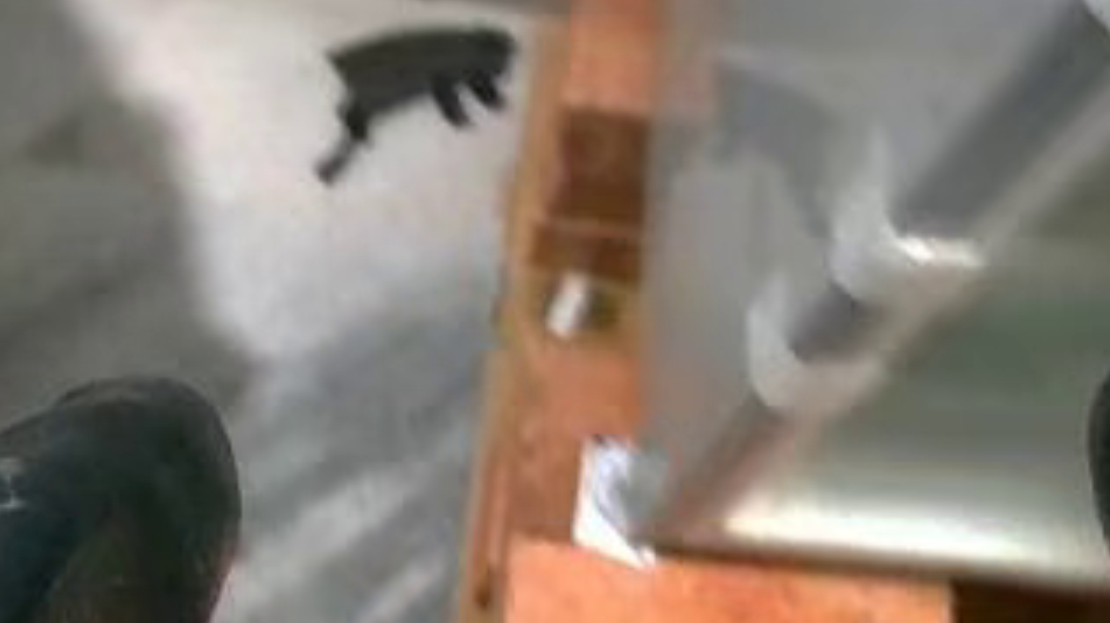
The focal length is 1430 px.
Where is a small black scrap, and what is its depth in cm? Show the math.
Pixel: (404, 68)
Edge pixels: (337, 114), (510, 39)
Apparent span = √((510 − 337)² + (114 − 39)²) = 189 px
True span ≈ 12.2 cm
Distance from the camera = focal length × true span ÷ apparent span = 1430 × 12.2 ÷ 189 = 92.3 cm
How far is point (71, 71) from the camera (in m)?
0.873
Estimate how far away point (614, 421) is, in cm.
65.2
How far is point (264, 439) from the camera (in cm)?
81.7
